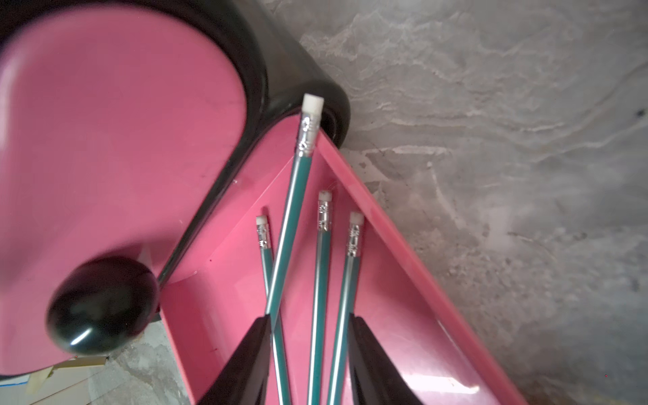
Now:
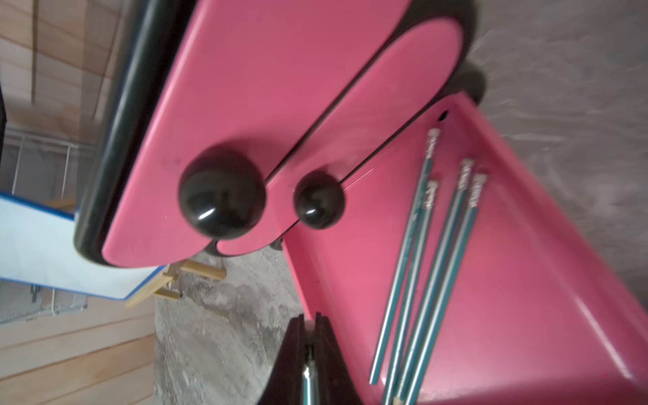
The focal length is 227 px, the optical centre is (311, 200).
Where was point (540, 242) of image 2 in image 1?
[429, 299]
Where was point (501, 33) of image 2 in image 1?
[368, 17]
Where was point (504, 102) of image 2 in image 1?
[381, 105]
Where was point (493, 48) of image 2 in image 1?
[362, 37]
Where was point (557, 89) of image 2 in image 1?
[433, 85]
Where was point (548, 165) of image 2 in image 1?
[435, 186]
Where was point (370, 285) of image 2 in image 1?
hidden
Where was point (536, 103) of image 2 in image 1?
[414, 105]
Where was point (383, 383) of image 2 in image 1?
out of view
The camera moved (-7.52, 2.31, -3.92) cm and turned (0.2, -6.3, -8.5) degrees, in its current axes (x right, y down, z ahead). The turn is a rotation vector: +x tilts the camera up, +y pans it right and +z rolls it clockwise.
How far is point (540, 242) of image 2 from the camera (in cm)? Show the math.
Match in image 1: (429, 299)
Lens distortion: small
With the camera's turn undone = (429, 299) rotated by (-0.2, 6.3, 8.5) degrees = (445, 326)
Disparity in x = 445 - 540 = -95 px
Pixels from centre = 445 - 311 = 134 px
Depth = (focal length * move right - pixels from centre * move ahead) / disparity = (227 * (-7.52) - 134 * (-3.92)) / (-95) = (-1707.04 - (-525.28)) / (-95) = -1181.76 / (-95) = 12.4 cm
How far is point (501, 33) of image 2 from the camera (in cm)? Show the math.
Match in image 1: (368, 17)
Lens distortion: small, but non-square pixels can throw off triangulation
Depth by eye ≈ 15.7 cm
